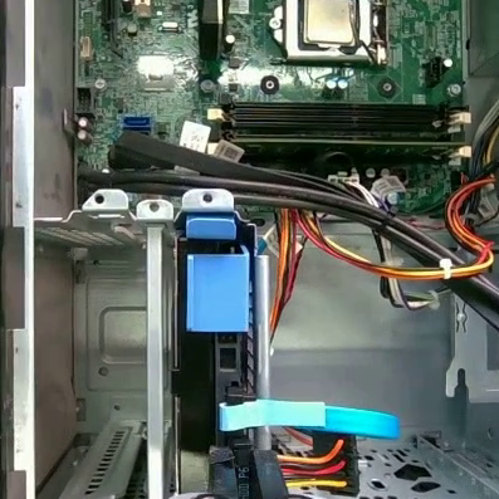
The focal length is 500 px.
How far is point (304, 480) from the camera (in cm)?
16.8
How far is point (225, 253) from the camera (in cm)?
17.3
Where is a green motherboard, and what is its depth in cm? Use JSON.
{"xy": [145, 78], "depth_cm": 30.9}
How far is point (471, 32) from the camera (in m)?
0.323
